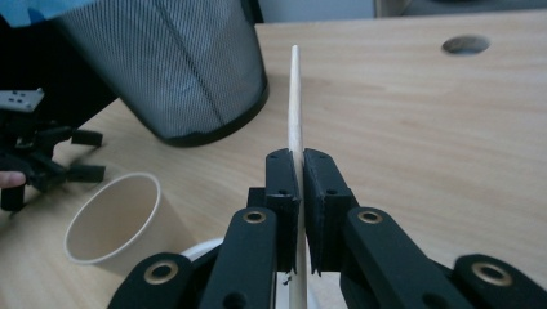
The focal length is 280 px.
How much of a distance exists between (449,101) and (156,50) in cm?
30.5

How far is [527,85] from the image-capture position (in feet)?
0.910

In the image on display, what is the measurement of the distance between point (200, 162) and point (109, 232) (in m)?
0.134

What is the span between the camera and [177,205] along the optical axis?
0.998ft

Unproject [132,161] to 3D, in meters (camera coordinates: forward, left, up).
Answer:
(0.391, 0.197, -0.010)

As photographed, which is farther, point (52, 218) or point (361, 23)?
point (361, 23)

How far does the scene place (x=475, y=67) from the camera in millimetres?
317

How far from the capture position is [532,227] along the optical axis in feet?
0.630

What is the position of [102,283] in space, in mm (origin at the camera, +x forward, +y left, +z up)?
(261, 160, -122)

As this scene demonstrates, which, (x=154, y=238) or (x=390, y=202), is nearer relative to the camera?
(x=154, y=238)

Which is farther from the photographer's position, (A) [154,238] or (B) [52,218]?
(B) [52,218]

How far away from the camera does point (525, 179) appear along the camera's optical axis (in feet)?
0.704

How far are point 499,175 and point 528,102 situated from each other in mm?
98

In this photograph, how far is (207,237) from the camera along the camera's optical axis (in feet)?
0.863

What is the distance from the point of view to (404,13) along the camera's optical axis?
5.490ft

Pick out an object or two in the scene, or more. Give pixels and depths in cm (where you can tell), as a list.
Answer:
- bowl [205,249]
- chopstick [294,108]
- bin [174,67]: 29.2 cm

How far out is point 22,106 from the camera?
319 mm

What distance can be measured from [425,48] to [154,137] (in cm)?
40.1
